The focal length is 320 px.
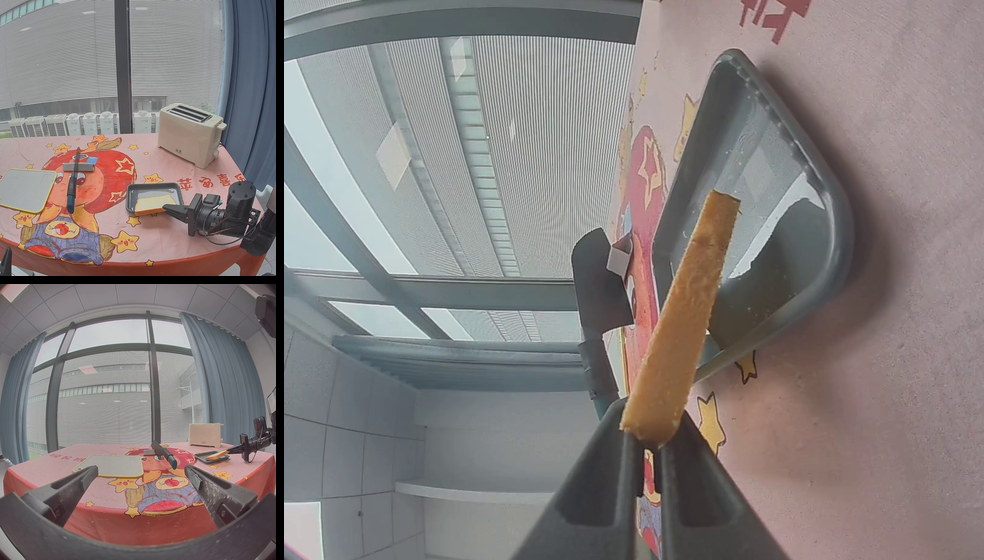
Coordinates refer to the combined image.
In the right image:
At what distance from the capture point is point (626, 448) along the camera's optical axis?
6.7 cm

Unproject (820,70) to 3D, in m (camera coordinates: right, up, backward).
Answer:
(0.055, 0.061, -0.071)

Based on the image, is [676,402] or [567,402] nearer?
[676,402]

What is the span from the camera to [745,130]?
11.3 cm

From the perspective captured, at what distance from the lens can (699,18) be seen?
0.503 ft

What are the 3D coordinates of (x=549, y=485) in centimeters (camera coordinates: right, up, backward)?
(-94.5, -229.7, -319.9)

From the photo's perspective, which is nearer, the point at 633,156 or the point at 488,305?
the point at 633,156

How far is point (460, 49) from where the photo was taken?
0.597 meters

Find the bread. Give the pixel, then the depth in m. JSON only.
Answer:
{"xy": [682, 320], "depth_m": 0.076}

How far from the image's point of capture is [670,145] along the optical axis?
0.229 meters

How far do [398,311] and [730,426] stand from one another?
250.4cm

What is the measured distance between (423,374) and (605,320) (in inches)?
126.93

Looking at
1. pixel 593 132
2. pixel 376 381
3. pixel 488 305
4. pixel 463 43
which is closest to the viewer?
pixel 463 43

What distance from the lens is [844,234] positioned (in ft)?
0.197

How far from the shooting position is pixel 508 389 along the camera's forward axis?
129.11 inches

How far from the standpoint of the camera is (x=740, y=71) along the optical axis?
0.299 ft

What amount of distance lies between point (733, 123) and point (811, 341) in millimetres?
94

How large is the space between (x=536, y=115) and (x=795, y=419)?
91.7 cm
